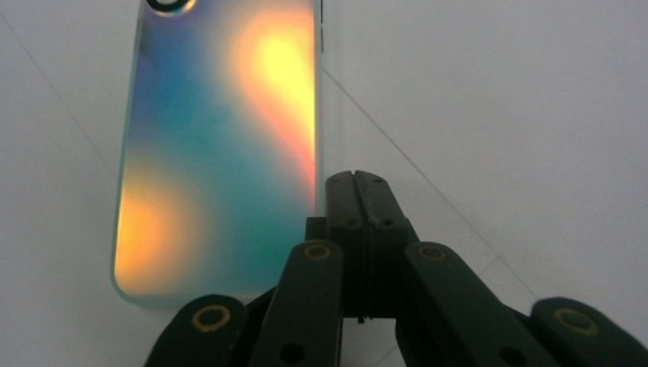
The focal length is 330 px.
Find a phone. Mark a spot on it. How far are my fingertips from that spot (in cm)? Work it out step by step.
Where the fingertips would meet: at (349, 208), depth ≈ 11.2 cm
Phone: at (217, 202), depth ≈ 12.4 cm
Forward = object depth - fingertip depth = 12.4 - 11.2 = 1.2 cm
Right of the fingertips ≈ -4.8 cm
Down from the fingertips ≈ -0.1 cm
Total distance = √(forward² + right² + down²) = √(1.2² + (-4.8)² + (-0.1)²) = 4.9 cm
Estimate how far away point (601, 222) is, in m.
0.12
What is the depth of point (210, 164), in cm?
12.7
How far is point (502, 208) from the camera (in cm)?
11.8
